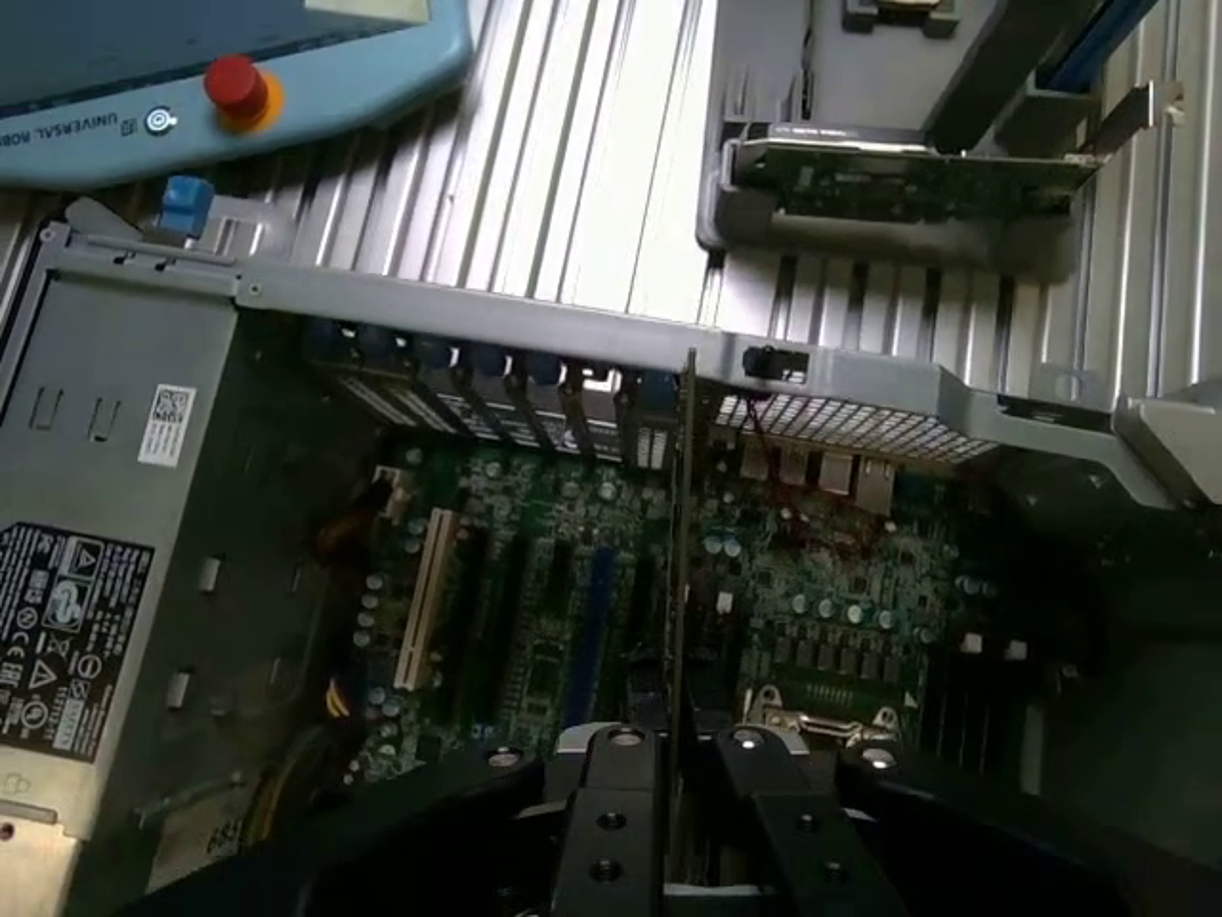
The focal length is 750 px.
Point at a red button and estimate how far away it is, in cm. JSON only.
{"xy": [237, 86], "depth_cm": 38.3}
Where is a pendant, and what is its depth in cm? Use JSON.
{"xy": [189, 60], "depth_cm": 41.1}
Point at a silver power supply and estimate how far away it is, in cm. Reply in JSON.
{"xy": [98, 575], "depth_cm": 22.8}
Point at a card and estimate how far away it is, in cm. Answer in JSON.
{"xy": [915, 174], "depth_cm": 35.1}
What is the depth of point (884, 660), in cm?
35.2
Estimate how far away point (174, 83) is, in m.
0.407
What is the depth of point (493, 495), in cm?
37.8
